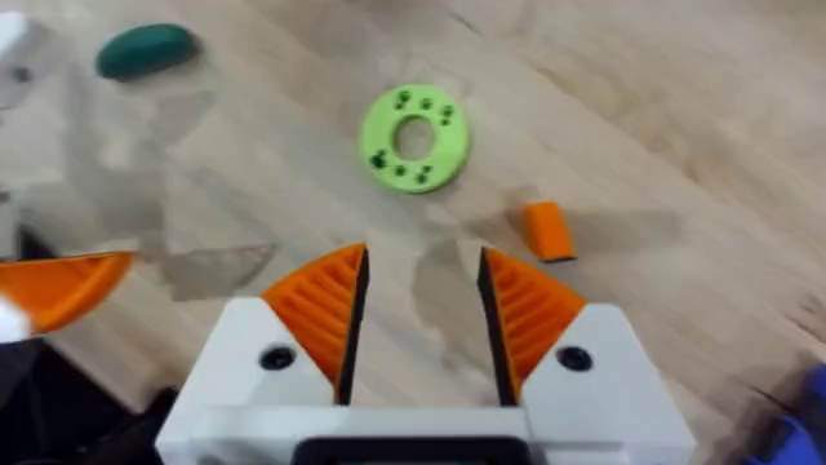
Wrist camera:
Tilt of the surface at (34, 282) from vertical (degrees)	71
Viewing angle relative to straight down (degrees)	7
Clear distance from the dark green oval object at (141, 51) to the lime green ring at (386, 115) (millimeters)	169
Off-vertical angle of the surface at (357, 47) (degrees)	90
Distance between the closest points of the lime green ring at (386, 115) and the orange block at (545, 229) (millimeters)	62
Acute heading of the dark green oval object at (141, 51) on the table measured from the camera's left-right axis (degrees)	18
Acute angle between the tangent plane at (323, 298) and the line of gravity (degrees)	27
